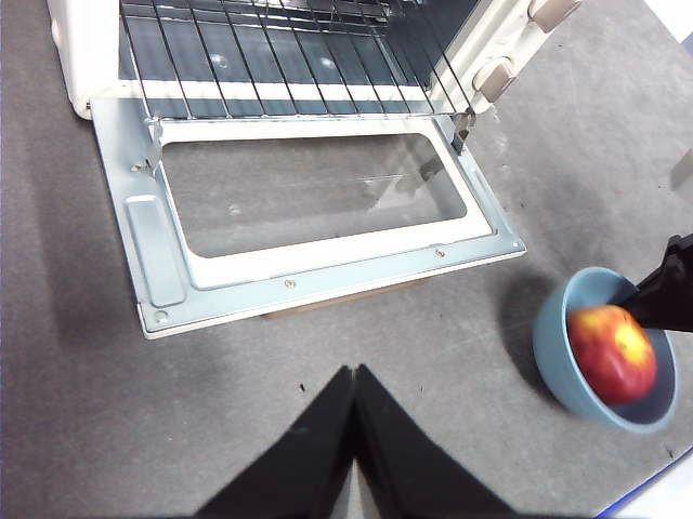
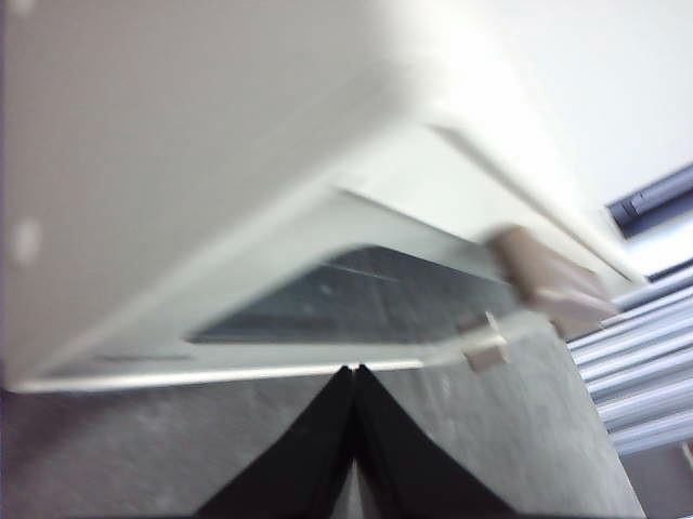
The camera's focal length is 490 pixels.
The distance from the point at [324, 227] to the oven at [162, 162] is 1.8 inches.
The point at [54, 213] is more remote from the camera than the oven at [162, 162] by 1.3 inches.
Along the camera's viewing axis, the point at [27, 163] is 7.3 inches out.
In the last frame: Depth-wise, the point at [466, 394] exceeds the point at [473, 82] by 17.1 inches.
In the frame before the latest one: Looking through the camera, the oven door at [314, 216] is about 15.6 inches away.
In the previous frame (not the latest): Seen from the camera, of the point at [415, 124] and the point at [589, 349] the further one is the point at [415, 124].
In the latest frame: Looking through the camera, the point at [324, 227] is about 5.2 inches away.
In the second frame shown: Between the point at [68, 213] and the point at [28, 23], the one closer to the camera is the point at [68, 213].
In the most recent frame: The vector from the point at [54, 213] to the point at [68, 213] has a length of 0.4 inches.
